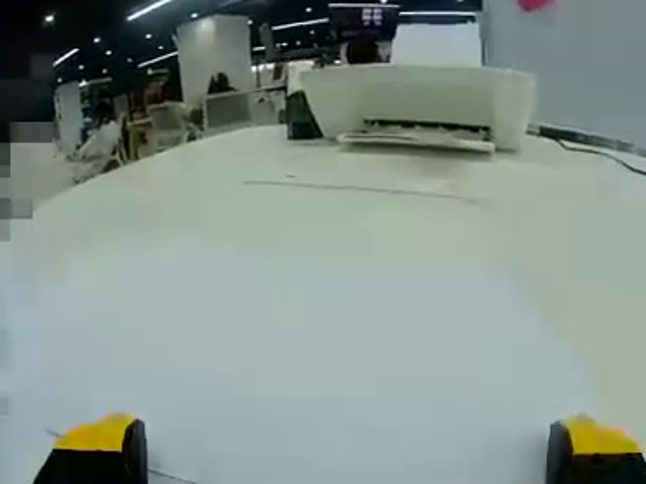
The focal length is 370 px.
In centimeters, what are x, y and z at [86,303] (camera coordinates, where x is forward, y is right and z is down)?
(21.6, -16.7, 4.0)

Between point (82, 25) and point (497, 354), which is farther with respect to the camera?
point (82, 25)

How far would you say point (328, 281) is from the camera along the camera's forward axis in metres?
0.223

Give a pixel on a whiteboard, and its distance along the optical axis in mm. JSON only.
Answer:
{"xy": [606, 40], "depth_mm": 615}

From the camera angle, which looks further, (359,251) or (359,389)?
(359,251)

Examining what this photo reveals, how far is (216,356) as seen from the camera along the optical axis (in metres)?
0.165

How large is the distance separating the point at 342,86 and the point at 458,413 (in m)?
0.617

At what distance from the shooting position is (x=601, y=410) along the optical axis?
0.346ft

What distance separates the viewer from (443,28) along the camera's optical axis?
76.8 centimetres

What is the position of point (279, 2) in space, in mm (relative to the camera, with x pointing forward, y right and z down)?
(4616, -700, -3581)

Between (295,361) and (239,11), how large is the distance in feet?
19.306

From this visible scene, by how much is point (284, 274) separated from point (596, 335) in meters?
0.189

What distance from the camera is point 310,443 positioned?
0.386 feet

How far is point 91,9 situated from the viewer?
312.4cm

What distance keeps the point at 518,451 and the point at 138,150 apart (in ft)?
14.272

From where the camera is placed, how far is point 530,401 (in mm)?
120

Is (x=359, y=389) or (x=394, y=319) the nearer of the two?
(x=359, y=389)

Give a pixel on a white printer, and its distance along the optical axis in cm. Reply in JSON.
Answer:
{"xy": [413, 105], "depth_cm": 62.0}

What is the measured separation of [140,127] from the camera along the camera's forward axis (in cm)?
367.5
